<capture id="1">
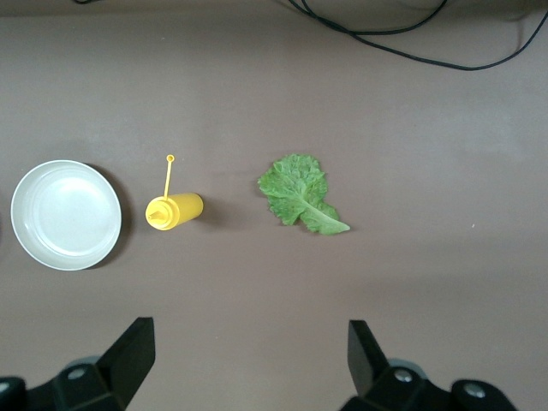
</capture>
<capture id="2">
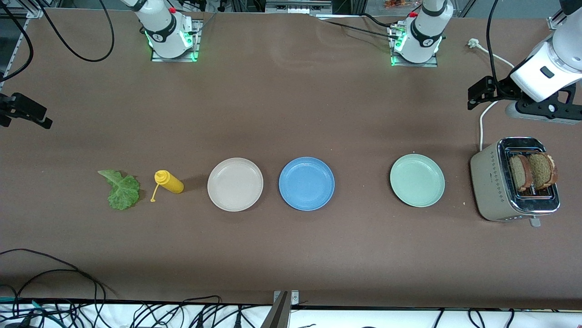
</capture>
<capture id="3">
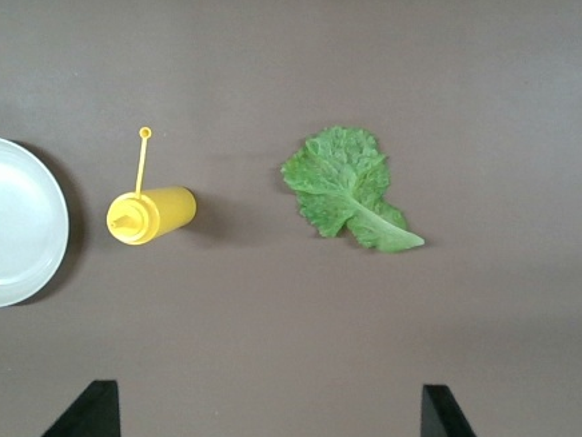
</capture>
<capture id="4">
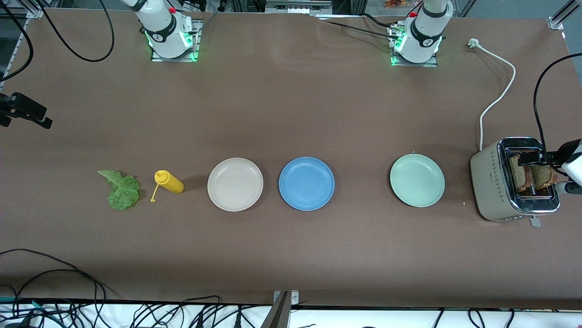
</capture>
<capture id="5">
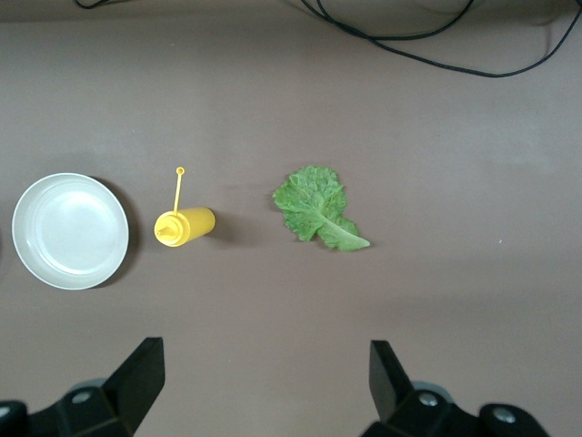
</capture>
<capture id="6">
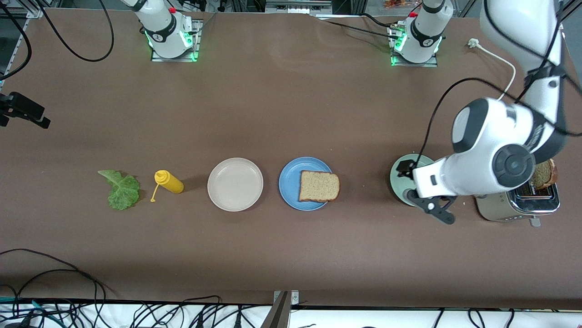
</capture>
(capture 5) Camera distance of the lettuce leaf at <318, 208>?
approximately 57.5 centimetres
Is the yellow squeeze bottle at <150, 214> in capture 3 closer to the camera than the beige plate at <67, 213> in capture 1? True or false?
true
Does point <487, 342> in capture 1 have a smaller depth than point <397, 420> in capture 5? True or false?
false
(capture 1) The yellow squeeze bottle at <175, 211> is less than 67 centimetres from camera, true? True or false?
true
